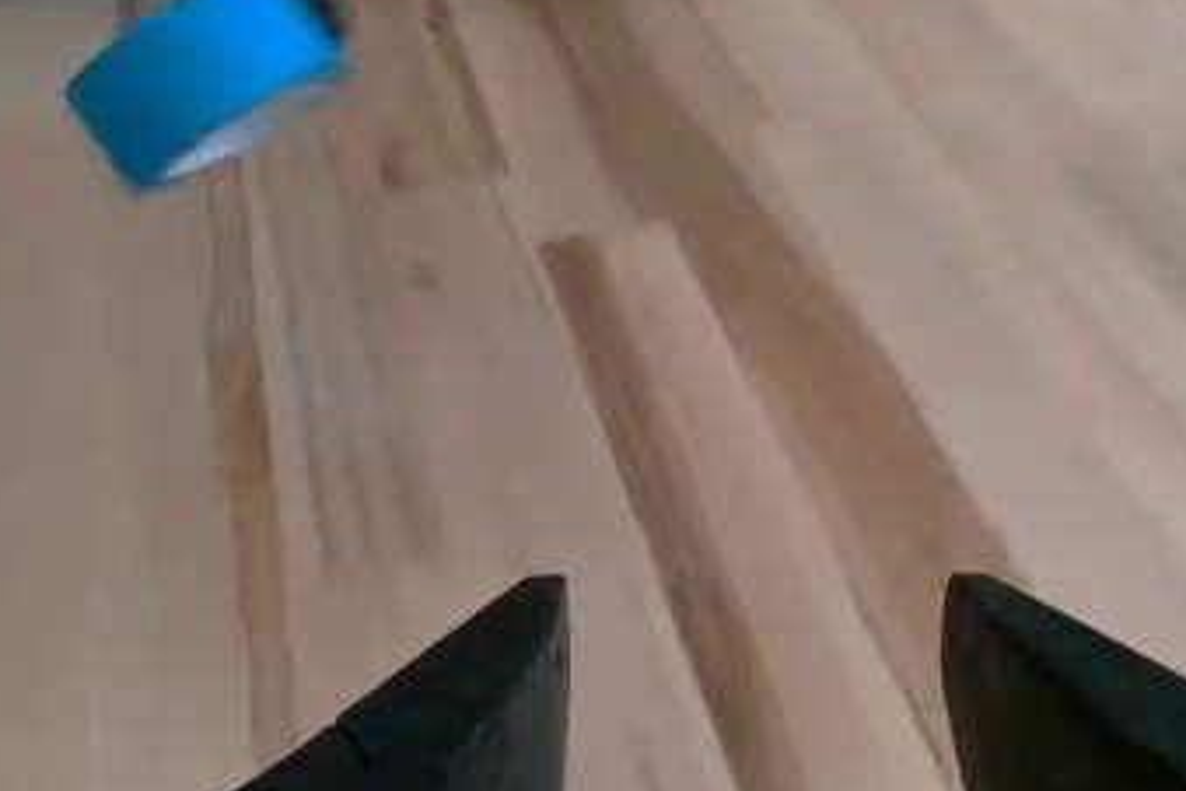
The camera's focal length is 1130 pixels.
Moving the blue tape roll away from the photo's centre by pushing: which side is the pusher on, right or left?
right

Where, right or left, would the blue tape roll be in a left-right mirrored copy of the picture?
right

